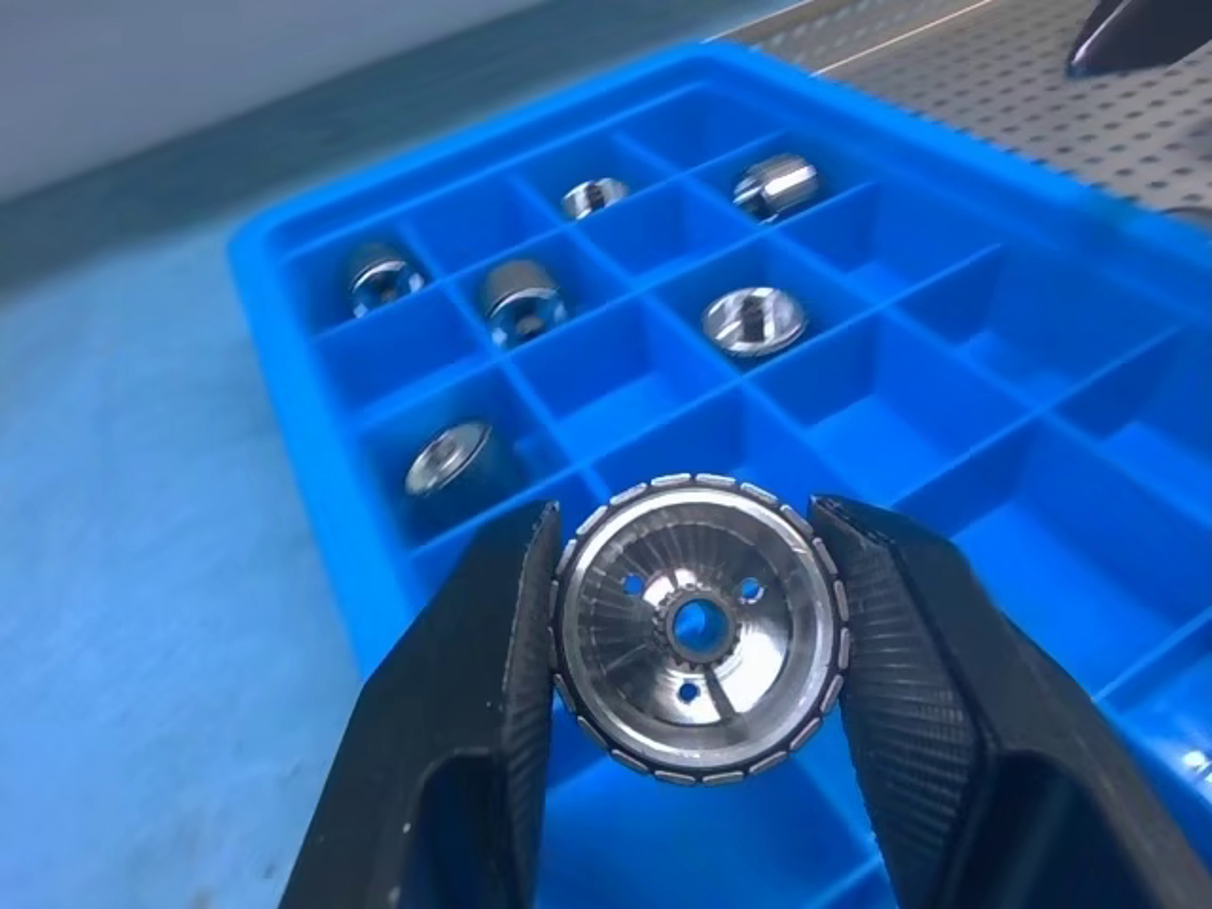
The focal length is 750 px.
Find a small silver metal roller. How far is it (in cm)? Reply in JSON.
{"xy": [523, 303], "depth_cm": 26.6}
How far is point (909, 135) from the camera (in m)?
0.248
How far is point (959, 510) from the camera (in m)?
0.193
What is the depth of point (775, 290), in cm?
24.8
